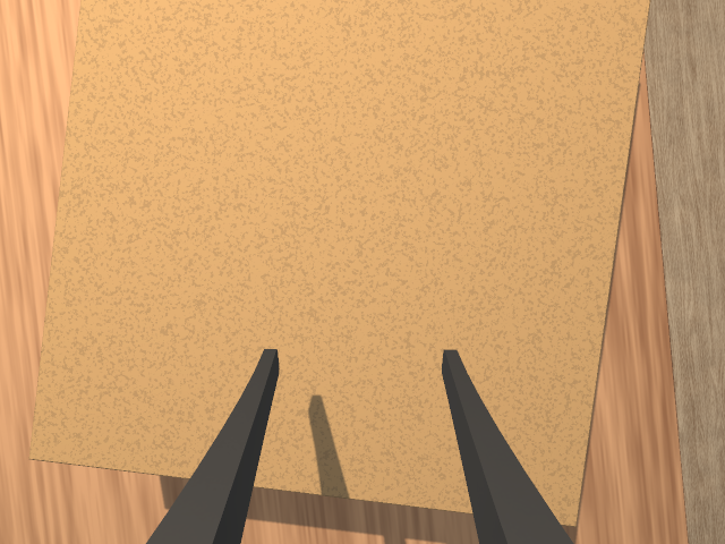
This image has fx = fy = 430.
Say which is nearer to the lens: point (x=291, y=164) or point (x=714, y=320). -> Point (x=291, y=164) is closer to the camera.
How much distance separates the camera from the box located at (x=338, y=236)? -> About 6.6 inches from the camera.
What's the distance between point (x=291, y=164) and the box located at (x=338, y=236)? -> Around 1.3 inches, point to point.
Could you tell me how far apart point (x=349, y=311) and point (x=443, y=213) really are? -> Roughly 2.1 inches.
